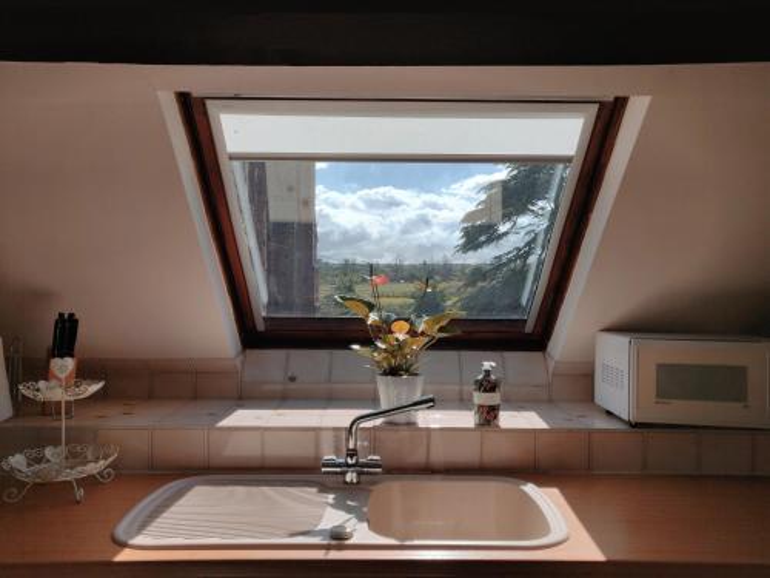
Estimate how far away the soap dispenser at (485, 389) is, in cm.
201.4
